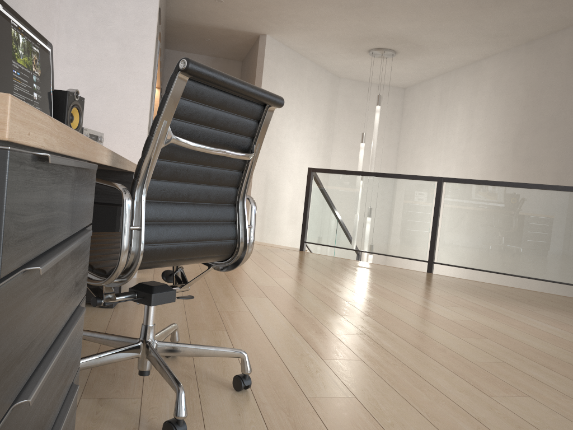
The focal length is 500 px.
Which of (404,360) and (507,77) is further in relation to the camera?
(507,77)

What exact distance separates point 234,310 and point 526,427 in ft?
5.18

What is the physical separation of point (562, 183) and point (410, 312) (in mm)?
2956

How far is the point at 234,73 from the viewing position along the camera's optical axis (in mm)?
7983

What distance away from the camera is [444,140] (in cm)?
734

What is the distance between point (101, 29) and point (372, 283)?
9.15ft

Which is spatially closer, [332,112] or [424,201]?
[424,201]

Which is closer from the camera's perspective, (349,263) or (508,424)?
(508,424)

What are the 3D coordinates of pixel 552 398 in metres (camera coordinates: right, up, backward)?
(1.02, -0.71, -1.91)

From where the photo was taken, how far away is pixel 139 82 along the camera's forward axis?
3313 millimetres

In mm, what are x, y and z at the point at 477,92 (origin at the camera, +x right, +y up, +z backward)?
(2554, 1639, -6652)

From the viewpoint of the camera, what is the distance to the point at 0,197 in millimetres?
452

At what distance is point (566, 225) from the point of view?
4.55m

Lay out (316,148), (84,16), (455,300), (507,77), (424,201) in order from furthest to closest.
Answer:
(316,148) → (507,77) → (424,201) → (455,300) → (84,16)

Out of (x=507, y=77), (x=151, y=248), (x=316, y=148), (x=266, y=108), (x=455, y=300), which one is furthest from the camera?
(x=316, y=148)

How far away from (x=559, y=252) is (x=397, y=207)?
5.24ft

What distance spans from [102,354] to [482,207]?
169 inches

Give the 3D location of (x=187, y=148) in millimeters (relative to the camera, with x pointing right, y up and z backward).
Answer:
(-263, 177, -1323)

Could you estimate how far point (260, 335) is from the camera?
2353 mm

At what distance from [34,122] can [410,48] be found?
6.54 metres

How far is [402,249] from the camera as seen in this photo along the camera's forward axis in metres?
5.33

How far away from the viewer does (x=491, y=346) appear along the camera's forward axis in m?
2.56

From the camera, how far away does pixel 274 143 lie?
6915 mm
